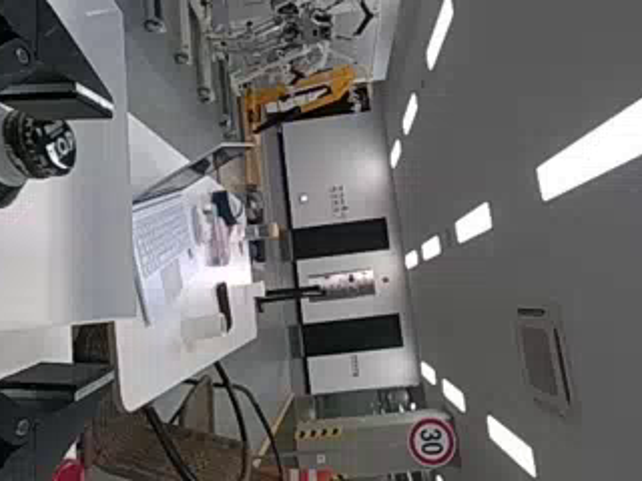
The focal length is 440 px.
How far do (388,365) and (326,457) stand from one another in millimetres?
3293

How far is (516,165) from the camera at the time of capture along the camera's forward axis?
378.6 cm

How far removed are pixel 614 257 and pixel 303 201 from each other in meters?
7.774

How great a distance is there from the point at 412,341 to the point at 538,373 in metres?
6.405

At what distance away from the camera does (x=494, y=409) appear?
5026mm

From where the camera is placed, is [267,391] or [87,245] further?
[267,391]

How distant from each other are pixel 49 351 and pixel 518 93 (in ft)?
12.937

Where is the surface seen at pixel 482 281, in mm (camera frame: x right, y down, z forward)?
(1823, 466, 4979)

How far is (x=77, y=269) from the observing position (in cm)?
42.8

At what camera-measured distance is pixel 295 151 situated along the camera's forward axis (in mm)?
10058

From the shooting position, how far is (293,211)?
32.815 feet

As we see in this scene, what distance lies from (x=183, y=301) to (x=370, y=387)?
9.643m

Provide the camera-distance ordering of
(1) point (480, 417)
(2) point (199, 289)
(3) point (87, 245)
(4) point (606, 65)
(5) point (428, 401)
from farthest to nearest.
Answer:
1. (5) point (428, 401)
2. (1) point (480, 417)
3. (4) point (606, 65)
4. (2) point (199, 289)
5. (3) point (87, 245)

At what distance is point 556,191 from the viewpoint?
3.106m

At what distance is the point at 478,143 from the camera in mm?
4664

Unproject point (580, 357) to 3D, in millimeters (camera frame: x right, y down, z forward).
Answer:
(1810, 820, 3076)

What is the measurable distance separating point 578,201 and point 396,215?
23.216ft

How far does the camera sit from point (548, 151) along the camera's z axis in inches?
126.82

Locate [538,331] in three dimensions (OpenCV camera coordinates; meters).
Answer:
(1.810, 0.761, 3.670)

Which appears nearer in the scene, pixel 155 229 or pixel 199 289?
pixel 155 229

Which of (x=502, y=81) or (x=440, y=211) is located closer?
(x=502, y=81)

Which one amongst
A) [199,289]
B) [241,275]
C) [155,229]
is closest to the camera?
[155,229]

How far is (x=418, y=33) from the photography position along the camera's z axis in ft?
21.507
